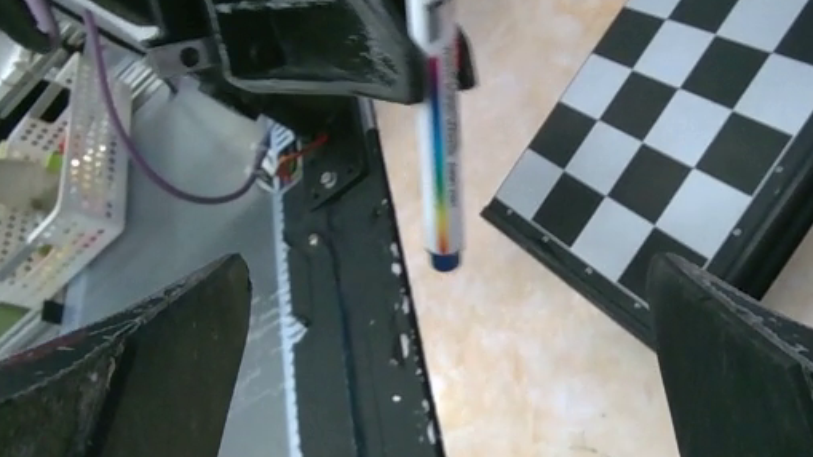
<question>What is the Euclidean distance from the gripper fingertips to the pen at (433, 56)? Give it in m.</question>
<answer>~0.05 meters</answer>
